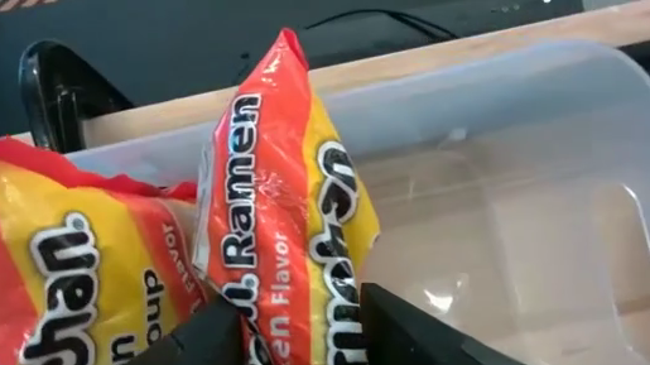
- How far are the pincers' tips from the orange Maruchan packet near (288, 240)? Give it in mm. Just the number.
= 27
